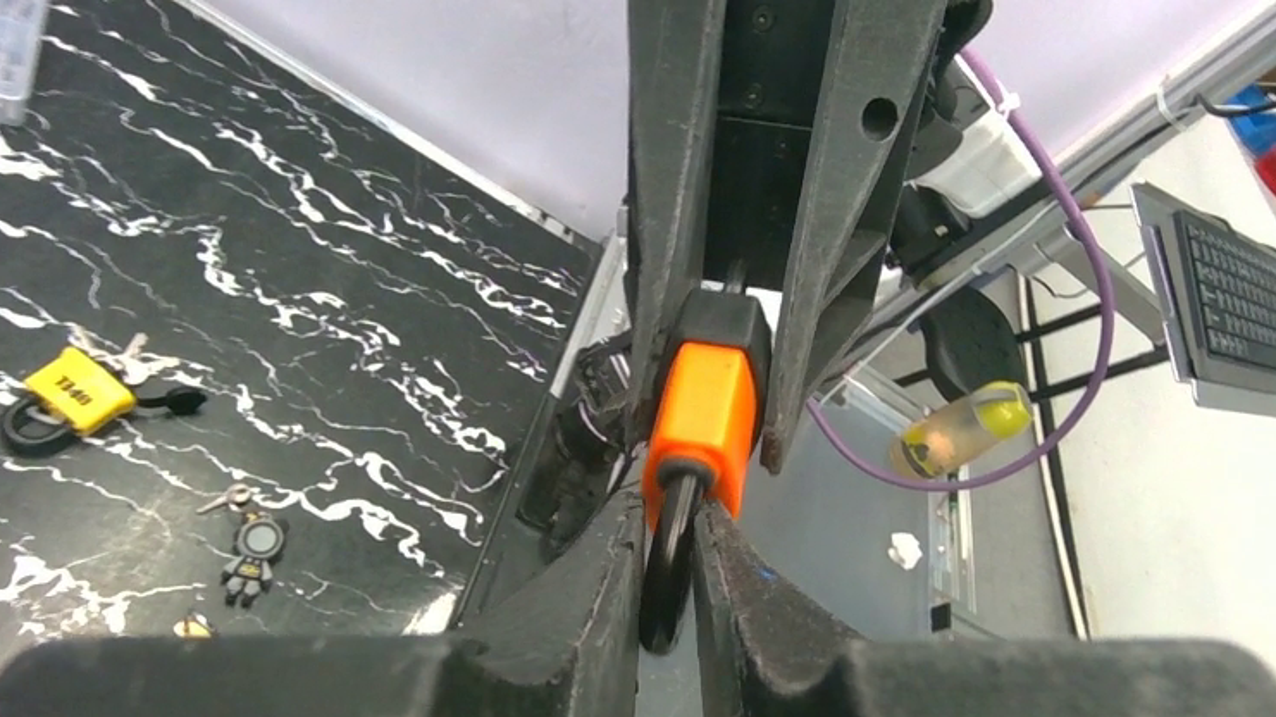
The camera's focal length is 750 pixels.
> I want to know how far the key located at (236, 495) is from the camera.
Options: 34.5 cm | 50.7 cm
50.7 cm
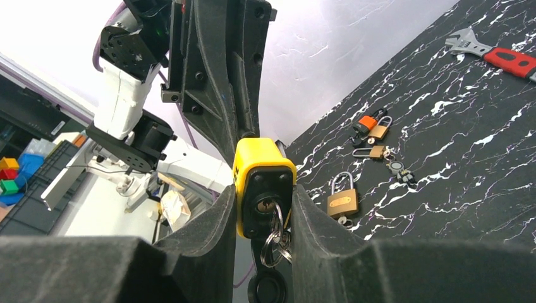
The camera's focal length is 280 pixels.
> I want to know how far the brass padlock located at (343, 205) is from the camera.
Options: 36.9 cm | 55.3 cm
55.3 cm
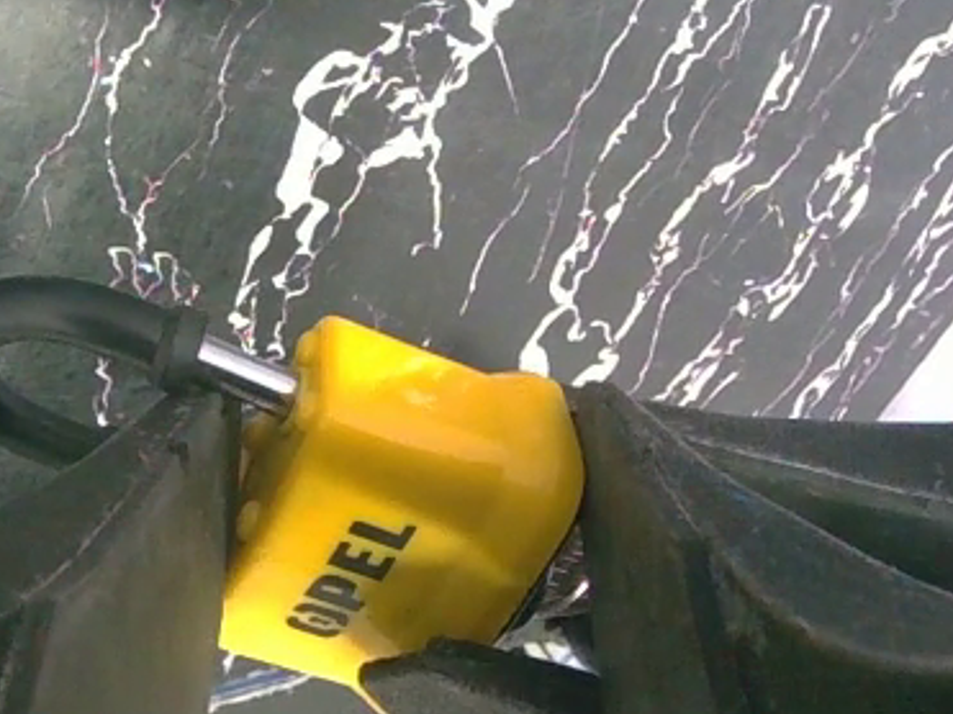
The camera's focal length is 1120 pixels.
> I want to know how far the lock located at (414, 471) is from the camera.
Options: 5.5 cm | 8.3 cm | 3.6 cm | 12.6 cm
12.6 cm
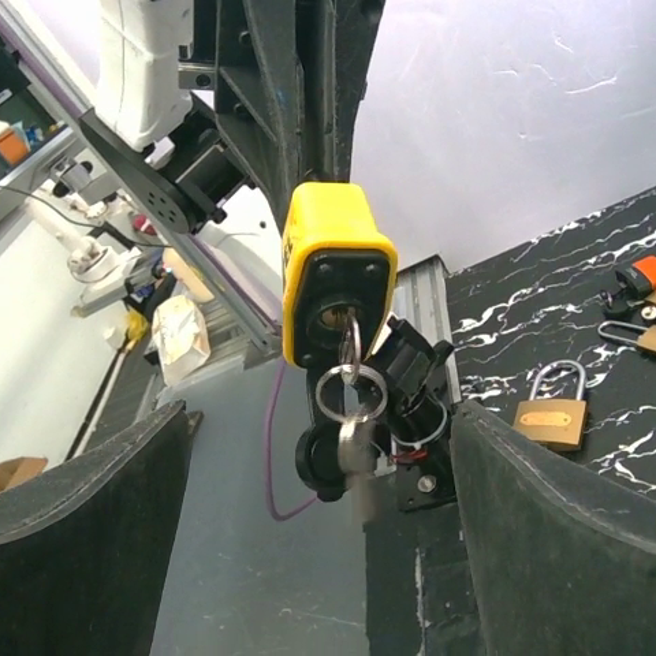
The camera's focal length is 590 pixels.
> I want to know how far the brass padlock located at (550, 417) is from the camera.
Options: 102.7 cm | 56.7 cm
56.7 cm
